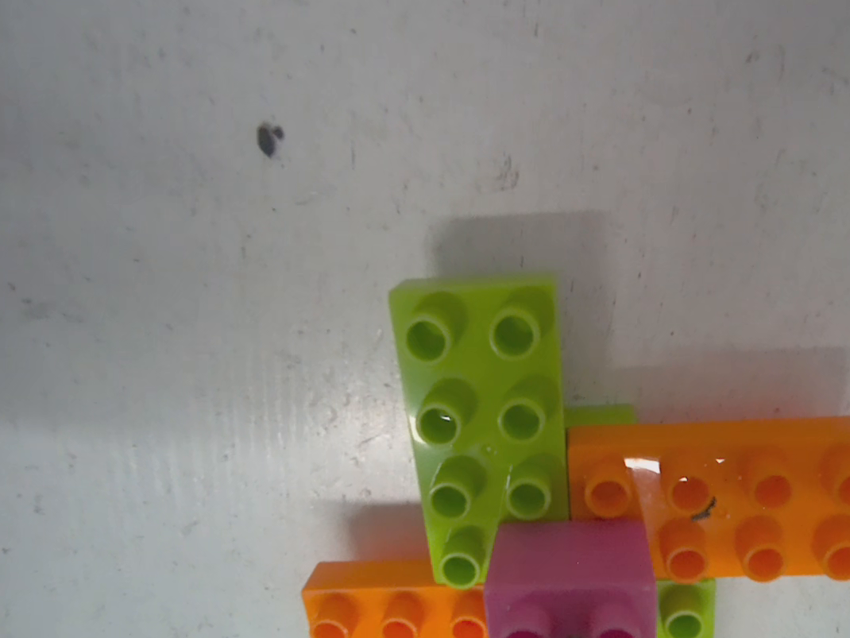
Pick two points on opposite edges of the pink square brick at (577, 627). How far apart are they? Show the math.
Real span ~ 3.0 cm
Edges: (488, 627), (656, 627)
Span in the image = 656 - 488 = 168 px
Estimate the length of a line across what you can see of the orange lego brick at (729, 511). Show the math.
Real span ~ 3.1 cm
Edges: (726, 422), (732, 575)
Span in the image = sqrt((732 - 726)**2 + (575 - 422)**2) = 153 px
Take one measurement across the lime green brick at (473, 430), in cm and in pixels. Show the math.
Real span ~ 3.0 cm
Edges: (411, 435), (563, 423)
Span in the image = sqrt((563 - 411)**2 + (435 - 423)**2) = 152 px
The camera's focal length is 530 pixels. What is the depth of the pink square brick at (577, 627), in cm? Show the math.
Depth = focal length * real span / span in the image = 530 * 3.0 / 168 = 9.5 cm
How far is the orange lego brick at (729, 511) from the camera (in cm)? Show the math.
Depth = focal length * real span / span in the image = 530 * 3.1 / 153 = 10.7 cm
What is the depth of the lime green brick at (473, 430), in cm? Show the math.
Depth = focal length * real span / span in the image = 530 * 3.0 / 152 = 10.5 cm
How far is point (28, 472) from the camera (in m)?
0.14
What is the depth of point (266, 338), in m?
0.12
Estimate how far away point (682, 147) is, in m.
0.11
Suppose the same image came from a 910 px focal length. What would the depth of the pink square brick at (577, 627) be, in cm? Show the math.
Depth = focal length * real span / span in the image = 910 * 3.0 / 168 = 16.2 cm
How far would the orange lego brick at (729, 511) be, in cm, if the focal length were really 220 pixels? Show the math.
Depth = focal length * real span / span in the image = 220 * 3.1 / 153 = 4.5 cm
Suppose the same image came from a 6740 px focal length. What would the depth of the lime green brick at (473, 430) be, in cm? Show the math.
Depth = focal length * real span / span in the image = 6740 * 3.0 / 152 = 133.0 cm
